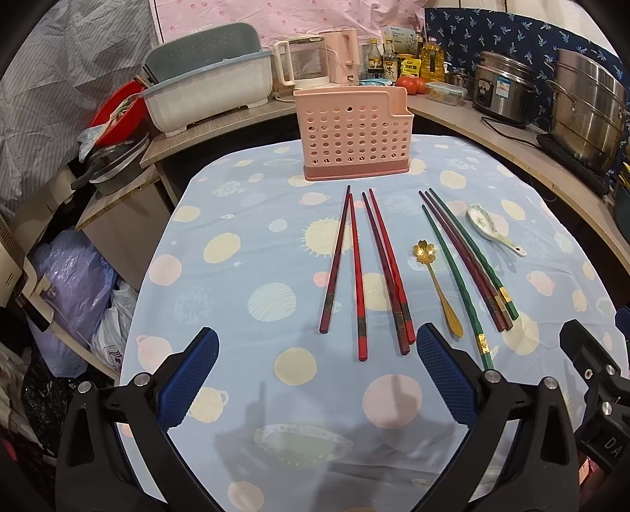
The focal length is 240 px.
<question>Depth check: which is nearer the camera, the surface at (414, 288) or the surface at (120, 312)?</question>
<answer>the surface at (414, 288)</answer>
<question>What distance is the surface at (174, 286) from the camera at, in meters? No need to be exact.</question>
<answer>0.26 m</answer>
<question>Which is closer to where the photo was taken from, the surface at (163, 292) or the surface at (502, 330)?</question>
<answer>the surface at (502, 330)</answer>
<question>Find the distance between the surface at (258, 404) and the camera. Report lengths in meters. No need to be exact.</question>
<answer>0.17 m</answer>
<question>Estimate how far from the lens the surface at (433, 320) is. Report lengths in meters. No need to be exact.</question>
<answer>0.20 m</answer>
<question>Find the distance between the surface at (258, 404) and the surface at (502, 330). Report lengths in meters. No need to be exact.</question>
<answer>0.23 m</answer>
<question>How far does the surface at (414, 288) sit from the surface at (174, 286), in meters? No need to be exact.</question>
<answer>0.27 m</answer>
<question>What's the length of the vector from the surface at (433, 320) to the surface at (163, 292), in meters? No need to be exact.</question>
<answer>0.30 m</answer>
